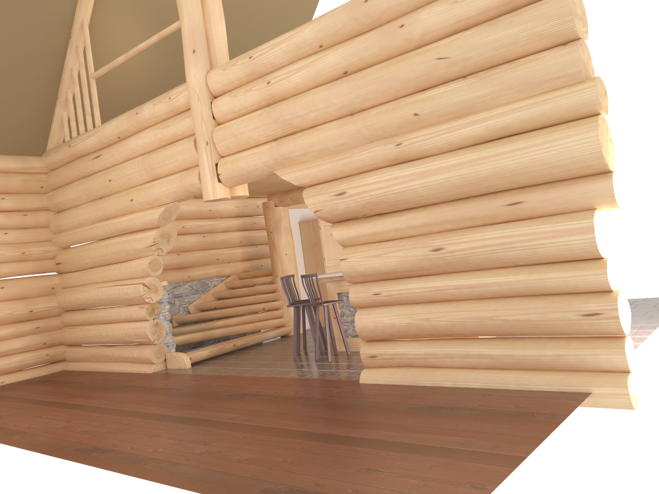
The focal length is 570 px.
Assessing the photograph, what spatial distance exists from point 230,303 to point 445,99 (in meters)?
7.56

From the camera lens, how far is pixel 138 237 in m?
9.86

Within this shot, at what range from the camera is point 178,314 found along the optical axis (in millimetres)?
11645

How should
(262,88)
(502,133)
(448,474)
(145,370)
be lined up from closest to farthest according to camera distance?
(448,474) < (502,133) < (262,88) < (145,370)

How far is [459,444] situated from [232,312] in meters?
8.14

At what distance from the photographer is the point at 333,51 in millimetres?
6867

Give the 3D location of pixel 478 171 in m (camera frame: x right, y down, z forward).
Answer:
(1.48, -0.75, 5.67)

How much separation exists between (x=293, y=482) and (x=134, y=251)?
6871 millimetres

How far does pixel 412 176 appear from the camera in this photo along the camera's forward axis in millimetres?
6158

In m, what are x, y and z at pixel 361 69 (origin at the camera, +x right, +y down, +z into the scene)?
(0.38, -2.11, 6.79)

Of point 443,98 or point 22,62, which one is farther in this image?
point 22,62

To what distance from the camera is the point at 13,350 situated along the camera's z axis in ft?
35.8

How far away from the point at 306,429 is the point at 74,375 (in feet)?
23.4

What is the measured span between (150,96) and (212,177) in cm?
553

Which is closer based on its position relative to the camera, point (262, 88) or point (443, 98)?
point (443, 98)

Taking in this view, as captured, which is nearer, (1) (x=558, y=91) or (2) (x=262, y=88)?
(1) (x=558, y=91)

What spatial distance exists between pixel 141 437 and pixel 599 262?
4.71 metres

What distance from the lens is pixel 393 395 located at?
5971 mm

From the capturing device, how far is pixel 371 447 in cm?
450

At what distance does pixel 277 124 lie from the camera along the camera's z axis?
747 cm

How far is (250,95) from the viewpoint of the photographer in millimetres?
7805

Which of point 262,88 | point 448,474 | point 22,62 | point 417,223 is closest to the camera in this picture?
point 448,474

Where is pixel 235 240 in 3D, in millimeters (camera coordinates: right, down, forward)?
(-2133, -139, 12997)
